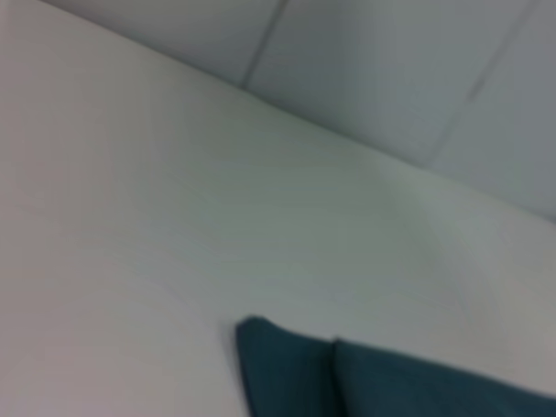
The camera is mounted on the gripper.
The 3D distance between the point at (267, 77) and the point at (464, 181) comes to forty-seven centimetres.
Looking through the camera, the point at (550, 219) is about one hundred twenty-five centimetres away.
The distance of the point at (82, 251) from the point at (155, 316) is about seven centimetres.
The z-distance from the camera to the point at (360, 222) is sixty-seven centimetres.
The point at (155, 316) has a depth from the camera of thirty-four centimetres.
In the real scene, the point at (400, 79) and the point at (550, 219) are separated by fifty-two centimetres, point to point.
